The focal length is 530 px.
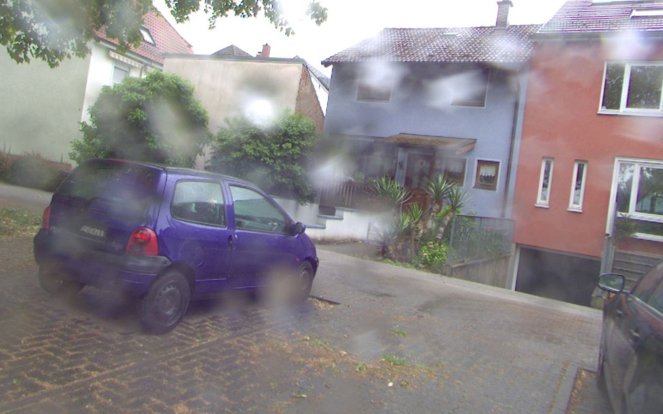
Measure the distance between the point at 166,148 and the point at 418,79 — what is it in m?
8.81

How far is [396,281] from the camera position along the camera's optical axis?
355 inches

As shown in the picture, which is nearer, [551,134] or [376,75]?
[551,134]

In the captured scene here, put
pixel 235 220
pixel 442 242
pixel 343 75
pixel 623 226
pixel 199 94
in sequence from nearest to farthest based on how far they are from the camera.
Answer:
pixel 235 220
pixel 442 242
pixel 623 226
pixel 343 75
pixel 199 94

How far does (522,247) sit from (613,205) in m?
2.77

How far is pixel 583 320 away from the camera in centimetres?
816

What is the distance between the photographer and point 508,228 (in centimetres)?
1565

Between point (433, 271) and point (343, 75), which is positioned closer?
point (433, 271)

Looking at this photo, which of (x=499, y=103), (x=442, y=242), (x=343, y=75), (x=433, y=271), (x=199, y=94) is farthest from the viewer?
(x=199, y=94)

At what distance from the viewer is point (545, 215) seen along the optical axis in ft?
52.2

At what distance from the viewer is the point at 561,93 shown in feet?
52.0

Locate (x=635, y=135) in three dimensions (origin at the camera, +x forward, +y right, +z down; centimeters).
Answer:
(1488, 840, -193)

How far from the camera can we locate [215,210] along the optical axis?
5175mm

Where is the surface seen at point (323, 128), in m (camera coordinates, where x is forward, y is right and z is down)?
(19.50, -0.29, -2.81)

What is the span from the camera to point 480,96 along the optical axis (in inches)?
779

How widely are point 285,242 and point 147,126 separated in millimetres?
12925

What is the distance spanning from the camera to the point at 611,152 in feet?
49.7

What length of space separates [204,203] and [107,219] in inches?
41.1

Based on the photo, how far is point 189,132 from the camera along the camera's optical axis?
1798cm

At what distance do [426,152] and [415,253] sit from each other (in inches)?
244

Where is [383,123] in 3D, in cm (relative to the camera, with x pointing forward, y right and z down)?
(1851, 181, -282)

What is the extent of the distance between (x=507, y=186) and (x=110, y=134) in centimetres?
1299

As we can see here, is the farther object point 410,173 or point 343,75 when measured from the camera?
point 343,75
